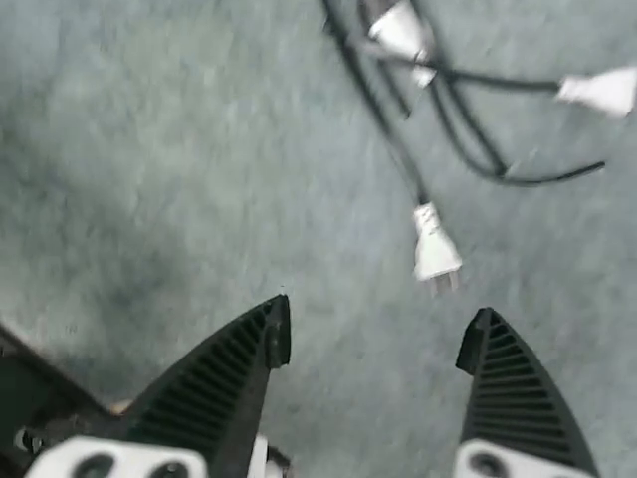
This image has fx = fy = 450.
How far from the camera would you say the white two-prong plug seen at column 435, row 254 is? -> 25.6 cm
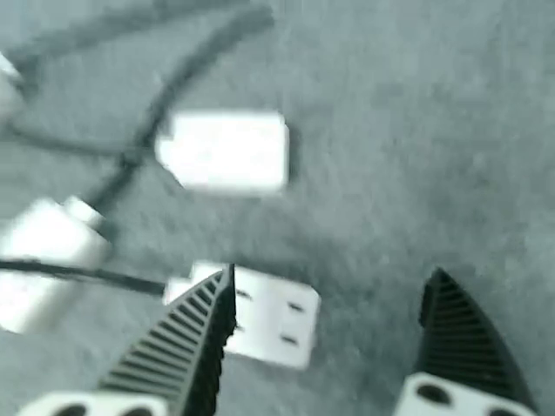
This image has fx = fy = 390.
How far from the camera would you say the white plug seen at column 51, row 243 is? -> 16.1 cm
